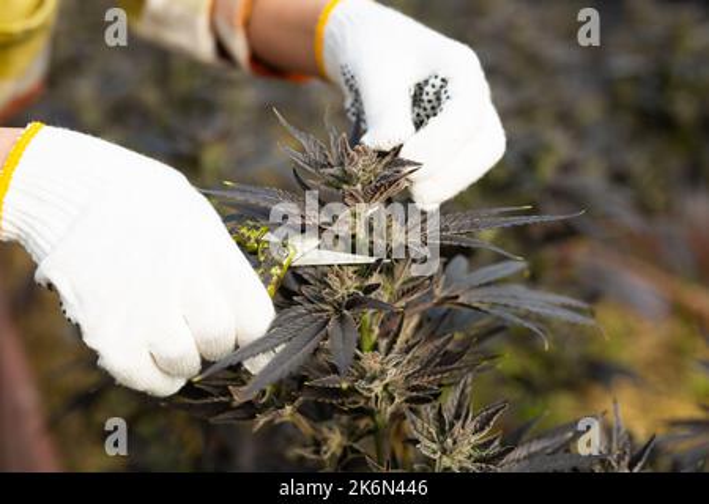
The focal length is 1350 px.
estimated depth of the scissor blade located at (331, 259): 791mm.
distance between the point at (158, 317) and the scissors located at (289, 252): 86mm.
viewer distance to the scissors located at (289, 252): 804mm.
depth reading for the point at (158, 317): 795mm.
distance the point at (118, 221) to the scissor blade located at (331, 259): 128mm.
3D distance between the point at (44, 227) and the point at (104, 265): 57mm.
